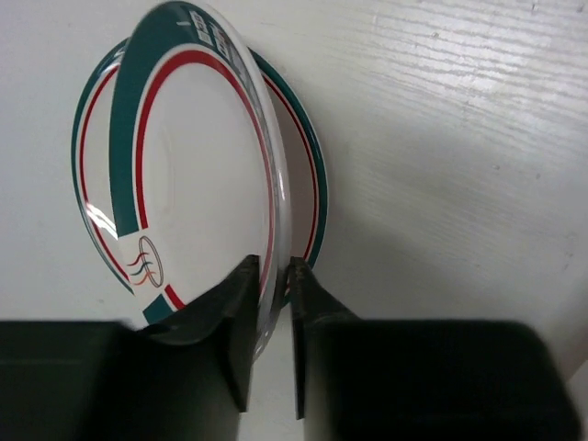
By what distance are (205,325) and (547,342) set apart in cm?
20.0

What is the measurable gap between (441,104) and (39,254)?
1.211 feet

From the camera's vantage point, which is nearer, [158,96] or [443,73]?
[443,73]

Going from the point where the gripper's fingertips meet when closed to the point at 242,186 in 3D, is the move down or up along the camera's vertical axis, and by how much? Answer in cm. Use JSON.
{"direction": "up", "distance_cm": 3.9}

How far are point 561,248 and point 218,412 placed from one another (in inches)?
7.32

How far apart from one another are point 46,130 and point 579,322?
0.39m

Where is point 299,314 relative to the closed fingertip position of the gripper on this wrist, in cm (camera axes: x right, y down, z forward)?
(0.8, 0.5, -6.4)

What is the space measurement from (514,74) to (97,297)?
35.2 cm

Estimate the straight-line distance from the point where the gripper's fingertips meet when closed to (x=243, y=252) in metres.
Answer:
0.08

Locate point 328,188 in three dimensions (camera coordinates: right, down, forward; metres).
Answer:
(0.025, -0.021, 0.217)

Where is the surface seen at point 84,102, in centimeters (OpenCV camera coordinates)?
(-13.9, -8.4, 24.6)

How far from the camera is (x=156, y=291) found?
246 mm

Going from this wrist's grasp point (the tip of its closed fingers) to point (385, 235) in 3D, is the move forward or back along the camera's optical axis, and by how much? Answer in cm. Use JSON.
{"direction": "forward", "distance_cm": 6.2}

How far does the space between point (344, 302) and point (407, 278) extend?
0.04 m

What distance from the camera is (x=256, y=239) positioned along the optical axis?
0.22 metres

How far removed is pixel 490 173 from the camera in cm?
18.2

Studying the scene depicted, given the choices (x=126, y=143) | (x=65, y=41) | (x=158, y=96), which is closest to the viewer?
(x=158, y=96)

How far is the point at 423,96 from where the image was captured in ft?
0.60

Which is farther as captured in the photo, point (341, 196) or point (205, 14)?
point (341, 196)

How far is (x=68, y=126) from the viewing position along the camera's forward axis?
0.28m

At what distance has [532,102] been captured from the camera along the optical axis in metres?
0.17

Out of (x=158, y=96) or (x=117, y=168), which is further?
(x=117, y=168)

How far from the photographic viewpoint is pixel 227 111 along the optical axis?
0.20 meters

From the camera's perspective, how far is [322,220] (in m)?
0.21

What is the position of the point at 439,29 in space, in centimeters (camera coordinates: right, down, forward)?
(7.4, -9.5, 17.4)

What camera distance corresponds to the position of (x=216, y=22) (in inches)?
6.05

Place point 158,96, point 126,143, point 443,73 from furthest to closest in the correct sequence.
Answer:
1. point 126,143
2. point 158,96
3. point 443,73
